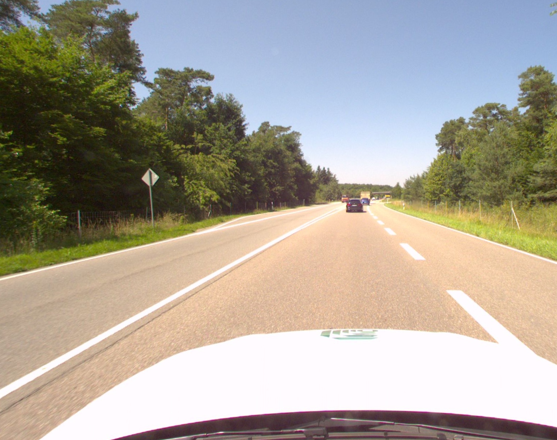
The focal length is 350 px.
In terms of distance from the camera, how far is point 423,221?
854 inches

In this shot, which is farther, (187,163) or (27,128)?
(187,163)

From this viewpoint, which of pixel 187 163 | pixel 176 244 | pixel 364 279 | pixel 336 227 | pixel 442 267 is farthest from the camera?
pixel 187 163

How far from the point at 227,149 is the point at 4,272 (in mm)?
30953

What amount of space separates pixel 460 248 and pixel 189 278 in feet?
24.8

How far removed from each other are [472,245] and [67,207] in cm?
1930

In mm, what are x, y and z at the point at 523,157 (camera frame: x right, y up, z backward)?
(26986, 6675, -34365)

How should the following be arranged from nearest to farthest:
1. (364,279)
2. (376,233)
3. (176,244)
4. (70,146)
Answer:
1. (364,279)
2. (176,244)
3. (376,233)
4. (70,146)

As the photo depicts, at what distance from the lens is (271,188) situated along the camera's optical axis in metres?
68.1

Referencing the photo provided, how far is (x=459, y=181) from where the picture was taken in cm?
3847

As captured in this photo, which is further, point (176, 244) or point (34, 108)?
point (34, 108)

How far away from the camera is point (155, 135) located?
32075 millimetres

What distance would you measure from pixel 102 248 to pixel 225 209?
2930 cm

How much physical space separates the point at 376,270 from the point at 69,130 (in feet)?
58.9

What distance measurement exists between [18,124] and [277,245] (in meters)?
18.6

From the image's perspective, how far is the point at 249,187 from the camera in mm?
48462

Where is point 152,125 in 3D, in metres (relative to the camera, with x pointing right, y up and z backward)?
(-10.27, 8.02, -32.07)

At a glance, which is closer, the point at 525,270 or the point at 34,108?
the point at 525,270

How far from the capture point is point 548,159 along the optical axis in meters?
28.9

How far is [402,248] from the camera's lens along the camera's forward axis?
32.9ft

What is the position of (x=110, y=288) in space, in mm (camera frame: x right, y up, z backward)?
(-2731, -1120, -6720)

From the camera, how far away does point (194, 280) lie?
7.14 metres

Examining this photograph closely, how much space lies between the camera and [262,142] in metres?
66.3
